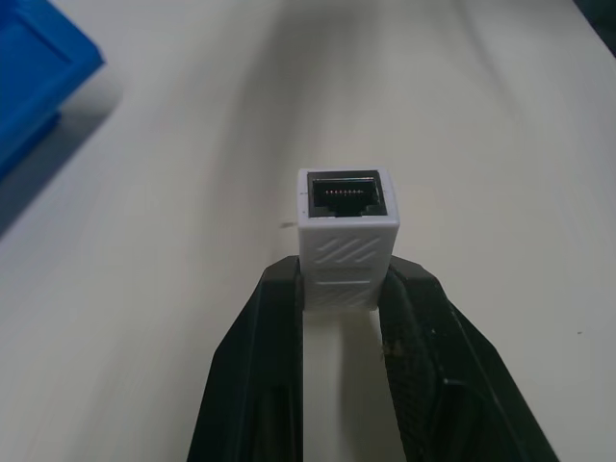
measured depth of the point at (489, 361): 6.2cm
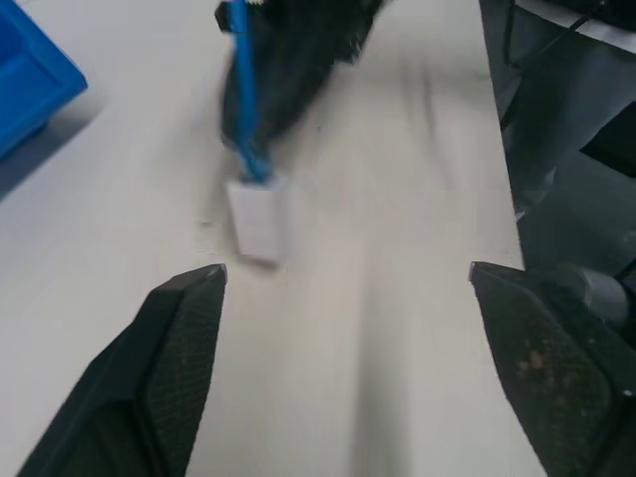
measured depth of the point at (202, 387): 8.1cm
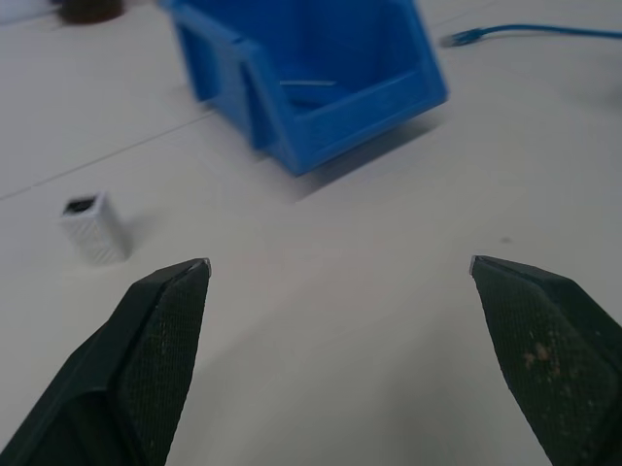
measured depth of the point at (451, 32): 38.0cm
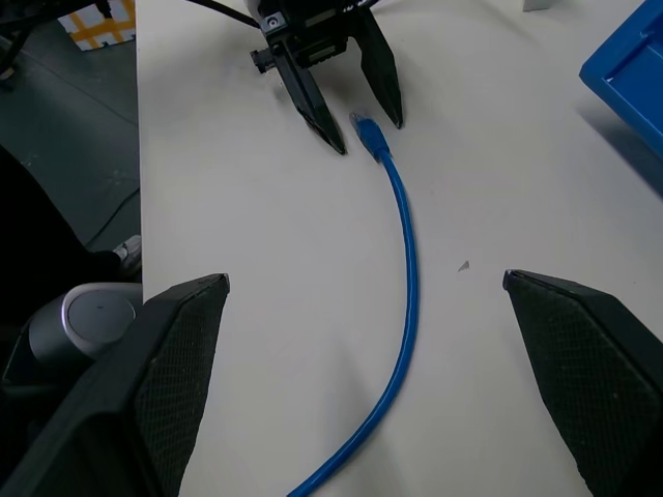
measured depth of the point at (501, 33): 26.8cm
